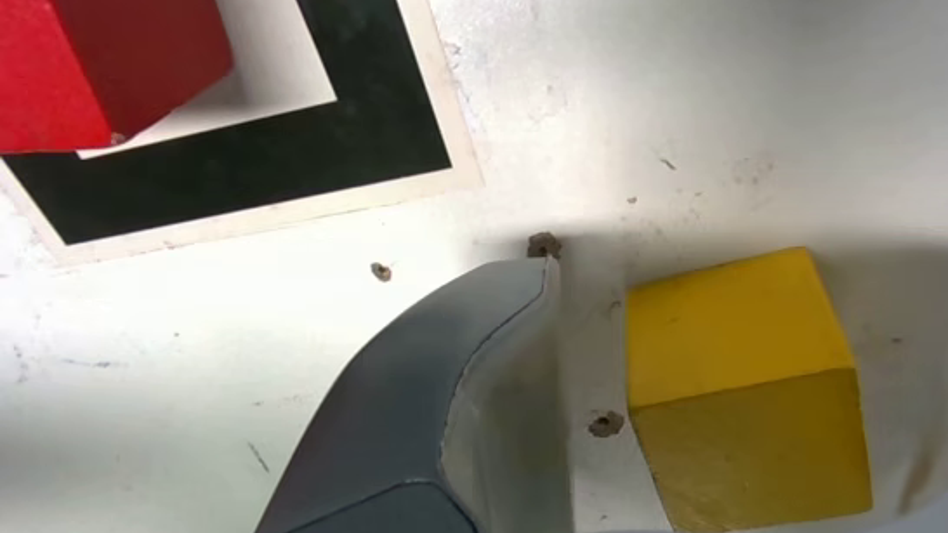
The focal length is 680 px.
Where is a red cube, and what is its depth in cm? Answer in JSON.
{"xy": [113, 39], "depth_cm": 9.9}
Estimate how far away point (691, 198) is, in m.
0.142
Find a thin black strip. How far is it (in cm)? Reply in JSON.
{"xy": [372, 136], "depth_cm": 13.9}
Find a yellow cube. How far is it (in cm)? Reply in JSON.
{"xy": [742, 374], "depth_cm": 12.1}
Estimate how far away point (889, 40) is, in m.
0.121
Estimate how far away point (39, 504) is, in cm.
22.4
